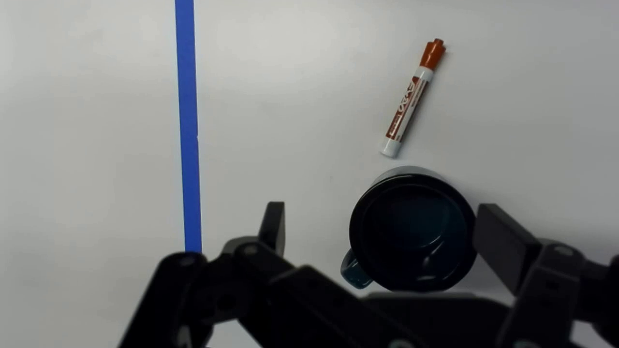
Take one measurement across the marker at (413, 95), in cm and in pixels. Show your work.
Actual size ≈ 12.3 cm
Endpoints: (386, 155), (439, 39)
Size in the image = √((439 - 386)² + (155 - 39)²) = 128 px
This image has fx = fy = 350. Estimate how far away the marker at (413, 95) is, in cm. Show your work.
Distance = focal length × actual size / size in the image = 350 × 12.3 / 128 = 33.6 cm
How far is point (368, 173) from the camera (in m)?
0.39
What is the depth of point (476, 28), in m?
0.34
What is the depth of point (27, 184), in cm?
50.2
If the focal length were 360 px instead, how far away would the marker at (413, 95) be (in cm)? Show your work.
Distance = focal length × actual size / size in the image = 360 × 12.3 / 128 = 34.6 cm
